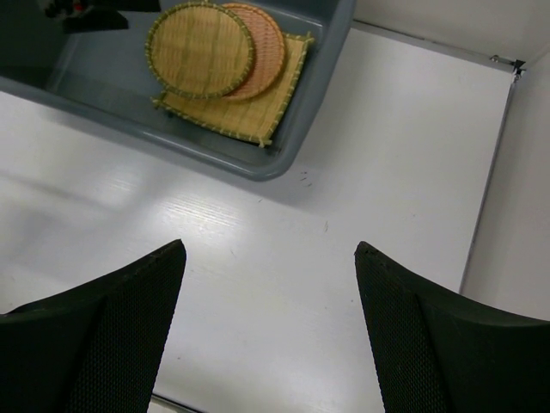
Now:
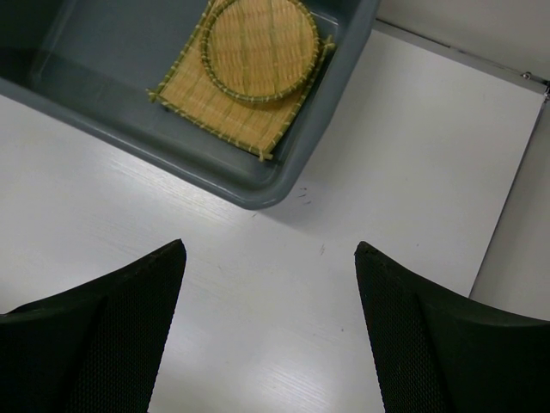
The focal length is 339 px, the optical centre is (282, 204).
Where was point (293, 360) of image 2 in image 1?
[306, 334]
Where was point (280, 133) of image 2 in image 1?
[276, 122]
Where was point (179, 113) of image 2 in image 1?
[181, 116]
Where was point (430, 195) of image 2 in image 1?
[420, 170]
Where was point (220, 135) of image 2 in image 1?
[221, 130]
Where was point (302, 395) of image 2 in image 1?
[318, 368]
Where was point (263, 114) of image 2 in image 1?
[258, 107]
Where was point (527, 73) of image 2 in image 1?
[495, 57]
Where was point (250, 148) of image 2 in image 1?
[250, 138]
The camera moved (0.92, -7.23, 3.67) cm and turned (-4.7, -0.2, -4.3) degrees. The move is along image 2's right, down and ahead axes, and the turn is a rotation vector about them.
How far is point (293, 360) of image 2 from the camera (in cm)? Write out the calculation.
Same point in image 1: (306, 334)
Lens distortion: small
With the camera's turn undone = (306, 334) rotated by (4.7, 0.2, 4.3) degrees = (298, 304)
Disparity in y = 304 − 360 = -56 px
Pixels from centre = 304 − 204 = 100 px
Depth = (focal length × move down − pixels from centre × move ahead) ÷ disparity = (339 × (-7.23) − 100 × 3.67) ÷ (-56) = (-2450.97 − 367) ÷ (-56) = -2817.97 ÷ (-56) = 50.3 cm
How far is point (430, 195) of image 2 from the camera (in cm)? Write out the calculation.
Same point in image 1: (420, 170)
Lens distortion: small
With the camera's turn undone = (420, 170) rotated by (4.7, 0.2, 4.3) degrees = (426, 152)
Disparity in y = 152 − 195 = -43 px
Pixels from centre = 152 − 204 = -52 px
Depth = (focal length × move down − pixels from centre × move ahead) ÷ disparity = (339 × (-7.23) − (-52) × 3.67) ÷ (-43) = (-2450.97 − (-190.84)) ÷ (-43) = -2260.13 ÷ (-43) = 52.6 cm
